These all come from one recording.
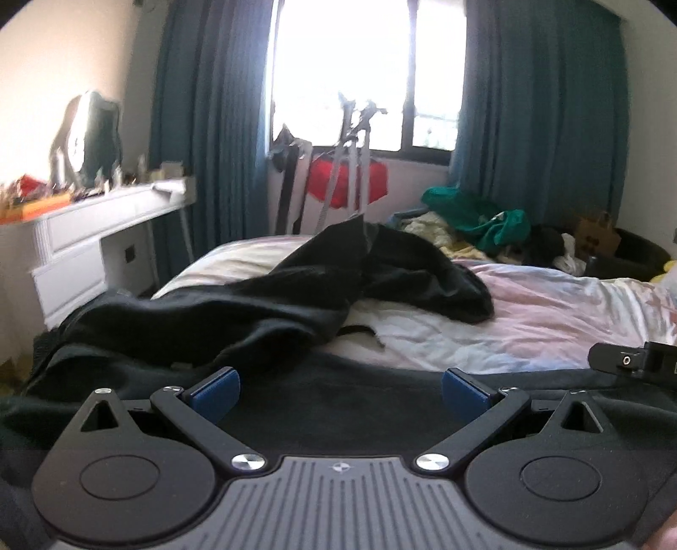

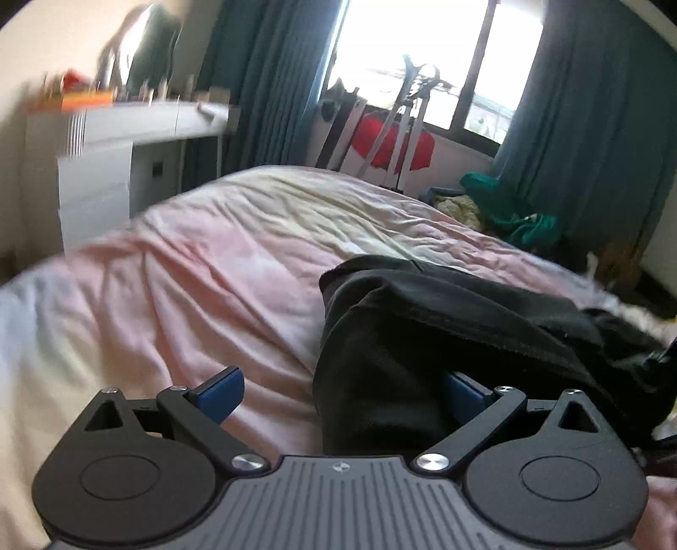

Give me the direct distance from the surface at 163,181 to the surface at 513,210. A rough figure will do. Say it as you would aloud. Seven feet.
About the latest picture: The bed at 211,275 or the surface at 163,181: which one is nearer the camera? The bed at 211,275.
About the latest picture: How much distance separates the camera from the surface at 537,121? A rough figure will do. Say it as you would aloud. Four feet.
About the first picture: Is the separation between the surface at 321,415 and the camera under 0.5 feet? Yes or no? No.
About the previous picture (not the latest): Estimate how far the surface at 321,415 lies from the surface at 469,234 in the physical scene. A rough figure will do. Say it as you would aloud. Five feet.
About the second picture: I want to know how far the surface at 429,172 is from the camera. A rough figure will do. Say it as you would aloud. Six feet.
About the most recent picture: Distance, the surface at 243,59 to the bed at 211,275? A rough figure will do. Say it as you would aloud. Seven feet.
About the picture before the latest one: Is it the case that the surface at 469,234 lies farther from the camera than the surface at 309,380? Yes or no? Yes.
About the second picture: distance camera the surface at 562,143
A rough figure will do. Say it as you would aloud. Four feet.
